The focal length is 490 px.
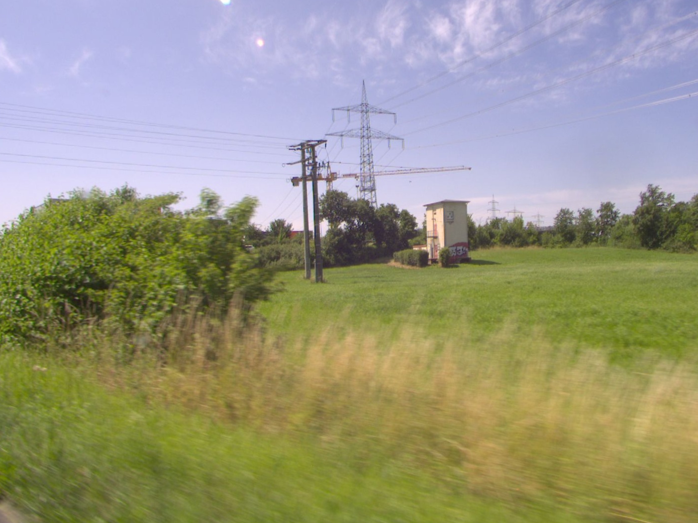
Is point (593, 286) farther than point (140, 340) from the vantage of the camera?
Yes

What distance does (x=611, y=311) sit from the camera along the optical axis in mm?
18369

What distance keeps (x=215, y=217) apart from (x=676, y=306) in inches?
852

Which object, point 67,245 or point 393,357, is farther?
point 393,357

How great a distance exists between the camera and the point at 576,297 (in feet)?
86.4

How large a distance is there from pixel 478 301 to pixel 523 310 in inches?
166

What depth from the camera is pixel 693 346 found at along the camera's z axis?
12.6 m

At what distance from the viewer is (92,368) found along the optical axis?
700cm

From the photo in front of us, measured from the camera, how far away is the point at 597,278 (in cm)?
3696

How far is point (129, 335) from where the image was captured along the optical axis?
335 inches

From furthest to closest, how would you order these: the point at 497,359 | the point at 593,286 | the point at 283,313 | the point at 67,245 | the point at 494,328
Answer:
the point at 593,286
the point at 283,313
the point at 494,328
the point at 497,359
the point at 67,245

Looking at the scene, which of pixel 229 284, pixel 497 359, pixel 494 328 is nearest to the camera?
pixel 229 284

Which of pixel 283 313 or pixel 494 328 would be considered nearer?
pixel 494 328

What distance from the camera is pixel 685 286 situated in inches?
1110

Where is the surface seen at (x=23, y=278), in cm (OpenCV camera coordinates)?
(-615, 32, 981)

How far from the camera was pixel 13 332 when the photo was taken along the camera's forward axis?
958cm

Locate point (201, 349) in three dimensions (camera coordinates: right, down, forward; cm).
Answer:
(-179, 104, 613)

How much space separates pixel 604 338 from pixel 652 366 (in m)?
2.99

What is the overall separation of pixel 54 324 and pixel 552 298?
74.4 feet

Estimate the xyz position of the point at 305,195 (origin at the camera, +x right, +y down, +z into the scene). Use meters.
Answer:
(-5.38, -8.11, 63.01)

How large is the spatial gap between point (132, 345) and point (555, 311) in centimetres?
1644

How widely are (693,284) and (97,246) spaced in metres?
31.9

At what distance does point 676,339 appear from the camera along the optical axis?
13387 mm
